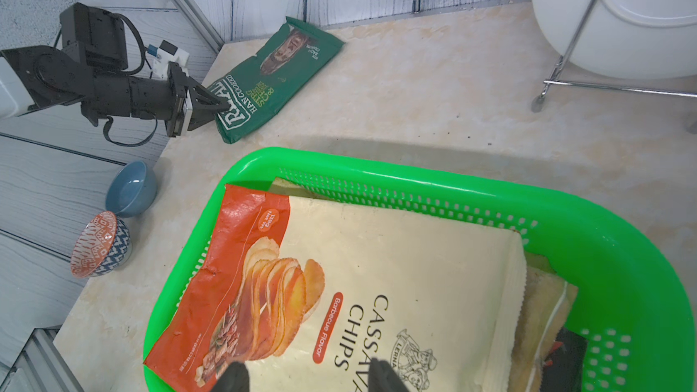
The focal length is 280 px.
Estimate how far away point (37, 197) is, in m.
0.518
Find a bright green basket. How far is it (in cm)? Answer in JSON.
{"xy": [631, 312], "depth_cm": 15.4}
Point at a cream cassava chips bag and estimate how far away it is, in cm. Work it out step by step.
Position in the image: (327, 285)
Opposite edges: (180, 303), (511, 350)
Size in the image = sqrt((511 - 180)**2 + (350 - 303)**2) = 334 px
Actual size ~ 29.4 cm
Depth = focal length * actual size / size in the image = 280 * 29.4 / 334 = 24.6 cm
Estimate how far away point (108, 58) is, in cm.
36.1
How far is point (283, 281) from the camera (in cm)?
24.6
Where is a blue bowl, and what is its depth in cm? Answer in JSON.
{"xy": [141, 178], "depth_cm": 57.1}
